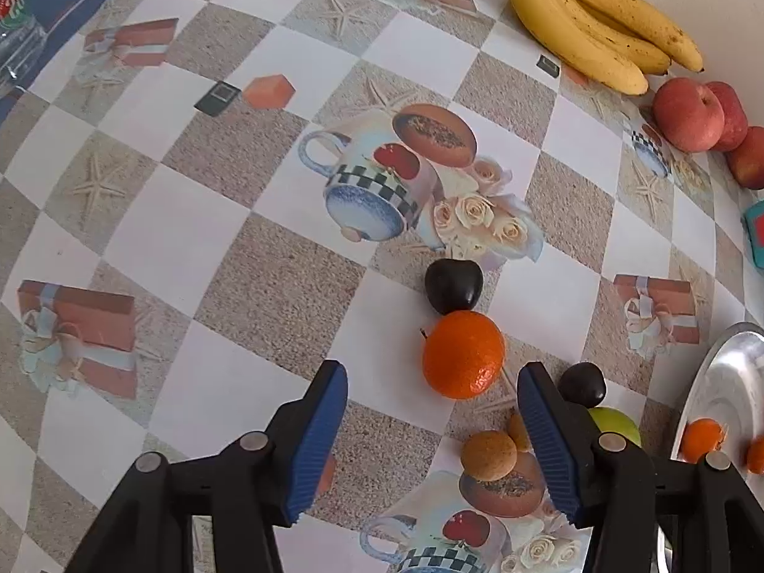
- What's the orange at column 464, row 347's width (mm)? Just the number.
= 34
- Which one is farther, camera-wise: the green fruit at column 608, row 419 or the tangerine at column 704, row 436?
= tangerine
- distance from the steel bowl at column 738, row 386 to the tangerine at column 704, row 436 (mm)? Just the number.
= 106
